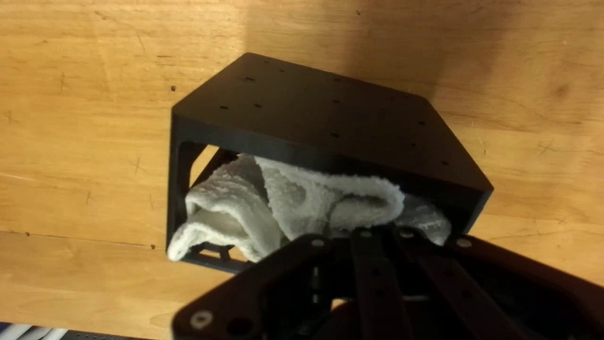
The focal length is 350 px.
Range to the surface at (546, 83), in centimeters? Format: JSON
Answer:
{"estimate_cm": 24.4}
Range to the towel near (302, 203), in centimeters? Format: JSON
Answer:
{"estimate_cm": 15.6}
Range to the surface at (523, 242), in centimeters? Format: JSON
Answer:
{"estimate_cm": 30.8}
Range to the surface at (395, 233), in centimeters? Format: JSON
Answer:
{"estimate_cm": 13.0}
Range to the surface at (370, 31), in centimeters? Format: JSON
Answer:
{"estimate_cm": 23.8}
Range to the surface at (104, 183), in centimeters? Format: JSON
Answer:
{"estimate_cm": 32.1}
